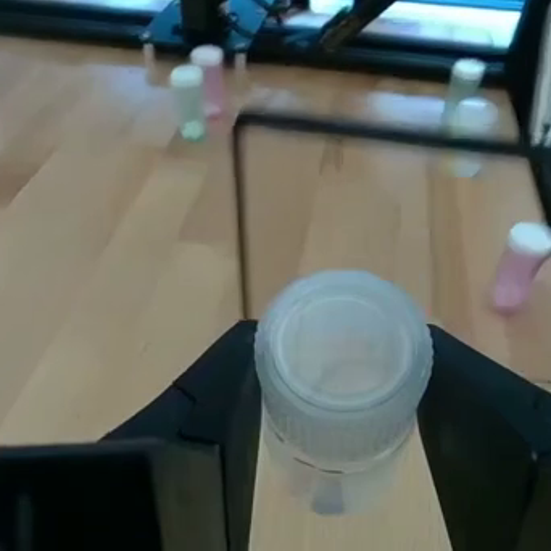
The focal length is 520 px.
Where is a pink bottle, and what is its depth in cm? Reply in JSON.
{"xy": [532, 236], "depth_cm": 31.7}
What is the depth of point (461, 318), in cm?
34.9
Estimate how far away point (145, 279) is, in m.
0.360
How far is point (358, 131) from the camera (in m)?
0.170
